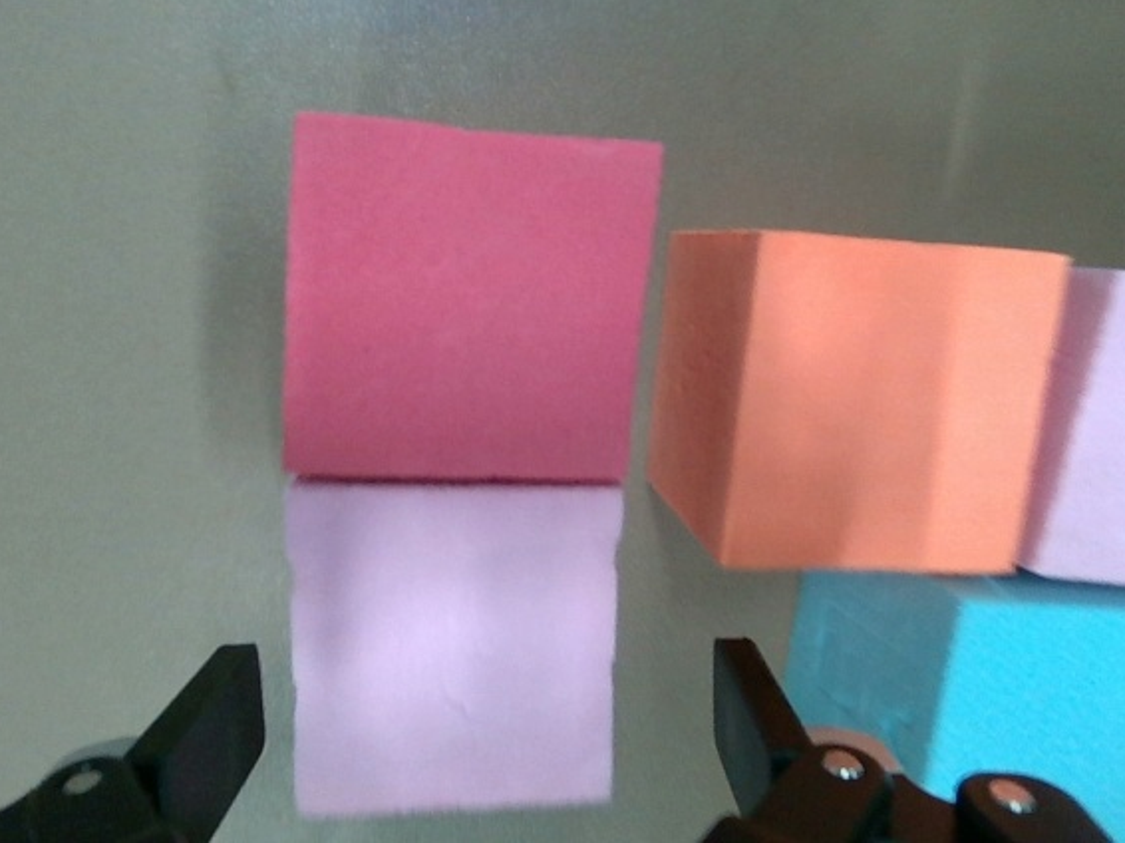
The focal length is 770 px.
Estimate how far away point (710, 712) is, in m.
0.217
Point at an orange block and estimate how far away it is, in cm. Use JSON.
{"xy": [853, 396], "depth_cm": 13.9}
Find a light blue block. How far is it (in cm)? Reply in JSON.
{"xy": [980, 665], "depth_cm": 14.8}
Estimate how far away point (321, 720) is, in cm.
13.2
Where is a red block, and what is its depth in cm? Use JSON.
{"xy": [470, 299], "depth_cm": 12.6}
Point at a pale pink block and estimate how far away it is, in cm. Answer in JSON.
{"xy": [454, 645], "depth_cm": 13.3}
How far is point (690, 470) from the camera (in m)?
0.165
